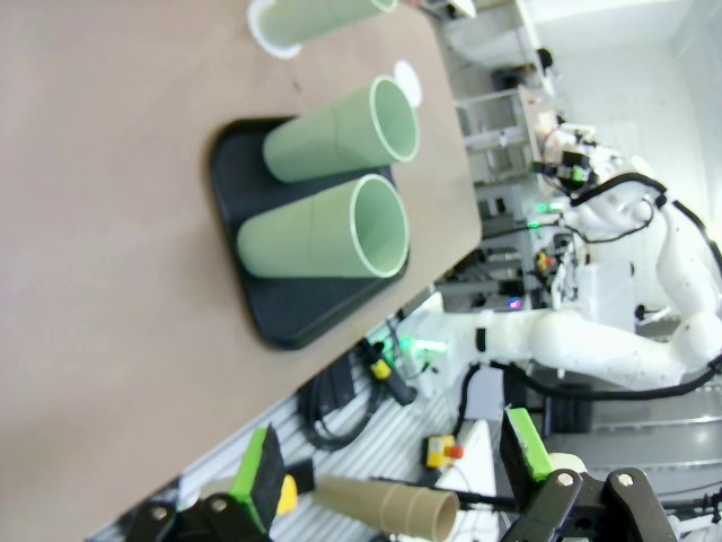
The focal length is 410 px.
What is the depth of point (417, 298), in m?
1.001
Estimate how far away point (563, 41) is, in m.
3.170
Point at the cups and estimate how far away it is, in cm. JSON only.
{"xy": [327, 233], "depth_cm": 32.2}
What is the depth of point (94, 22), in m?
0.270
